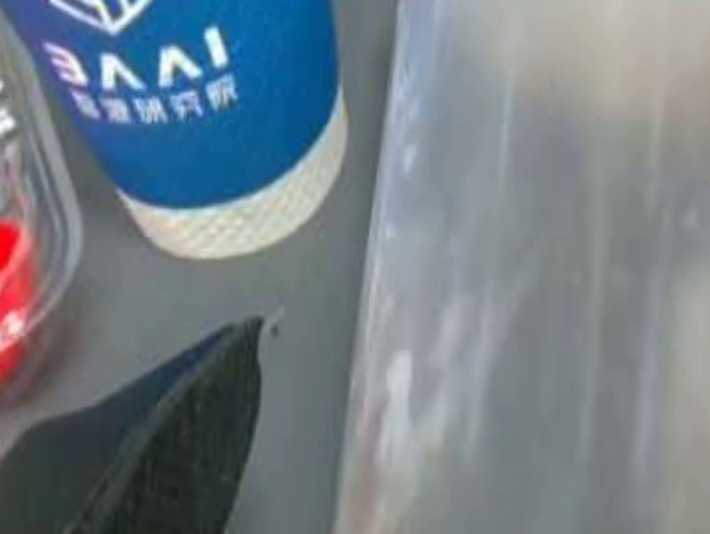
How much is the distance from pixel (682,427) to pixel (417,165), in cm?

5.0 cm

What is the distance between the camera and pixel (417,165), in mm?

131 mm

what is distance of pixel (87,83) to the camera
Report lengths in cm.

18.1 cm

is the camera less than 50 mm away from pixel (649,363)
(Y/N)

N

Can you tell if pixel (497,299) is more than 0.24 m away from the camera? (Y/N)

N

